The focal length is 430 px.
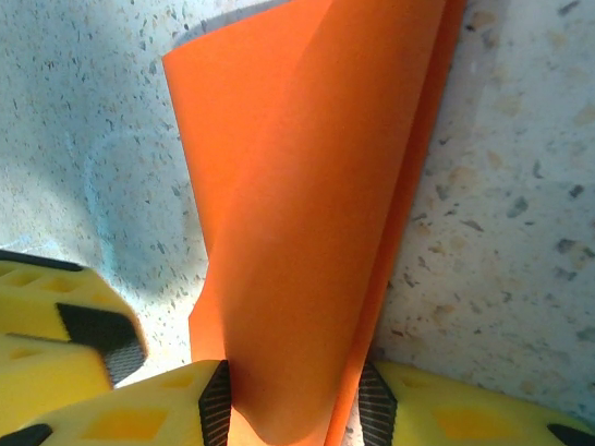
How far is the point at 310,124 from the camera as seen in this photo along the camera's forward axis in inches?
2.80

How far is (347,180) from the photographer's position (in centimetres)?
7.1

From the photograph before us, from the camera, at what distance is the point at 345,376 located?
94 millimetres

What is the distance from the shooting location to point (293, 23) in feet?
0.252

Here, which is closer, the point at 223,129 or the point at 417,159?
the point at 417,159

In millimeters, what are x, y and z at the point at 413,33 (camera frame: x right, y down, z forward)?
(16, -27, 61)

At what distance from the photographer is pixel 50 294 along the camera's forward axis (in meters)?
0.116

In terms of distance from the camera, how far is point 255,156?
0.271ft

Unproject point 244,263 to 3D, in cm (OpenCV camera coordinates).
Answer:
(-1.1, 0.8, 8.9)

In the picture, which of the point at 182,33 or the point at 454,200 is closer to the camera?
the point at 454,200

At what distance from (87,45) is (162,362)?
0.122m

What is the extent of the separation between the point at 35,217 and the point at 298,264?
0.228m

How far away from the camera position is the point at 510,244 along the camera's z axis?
0.065 m

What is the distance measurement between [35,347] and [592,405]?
10.4 centimetres

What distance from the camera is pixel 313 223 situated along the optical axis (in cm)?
7.6

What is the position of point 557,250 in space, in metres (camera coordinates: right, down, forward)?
(0.037, 0.004, 0.061)

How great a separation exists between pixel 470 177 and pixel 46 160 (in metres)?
0.203

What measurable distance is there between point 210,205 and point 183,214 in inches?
0.89

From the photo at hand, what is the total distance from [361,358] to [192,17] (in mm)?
87

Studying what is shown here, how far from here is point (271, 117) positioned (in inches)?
3.03

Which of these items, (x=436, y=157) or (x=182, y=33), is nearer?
(x=436, y=157)
